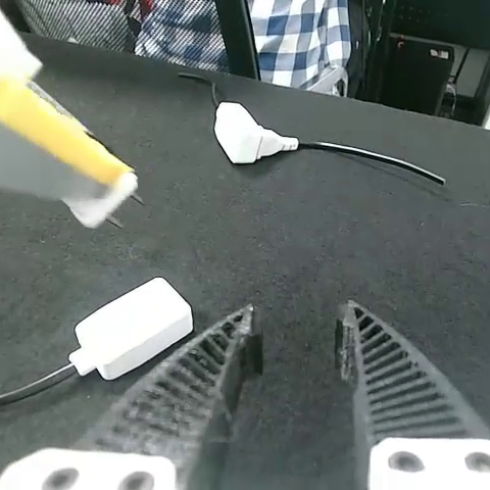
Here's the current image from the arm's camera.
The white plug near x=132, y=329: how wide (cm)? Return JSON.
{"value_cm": 3.4}
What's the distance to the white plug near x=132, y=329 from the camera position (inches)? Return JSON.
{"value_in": 8.6}
